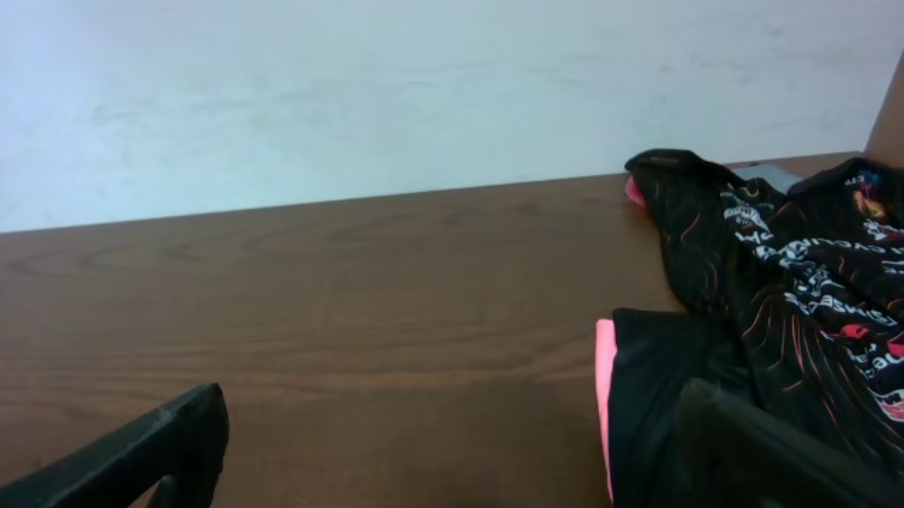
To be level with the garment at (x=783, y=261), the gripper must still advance 26 cm.
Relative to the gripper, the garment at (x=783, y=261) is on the right.
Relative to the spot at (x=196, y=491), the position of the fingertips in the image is higher.
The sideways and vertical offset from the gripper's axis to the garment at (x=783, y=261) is 27 cm to the right and 9 cm down.
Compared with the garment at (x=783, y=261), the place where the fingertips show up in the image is lower.
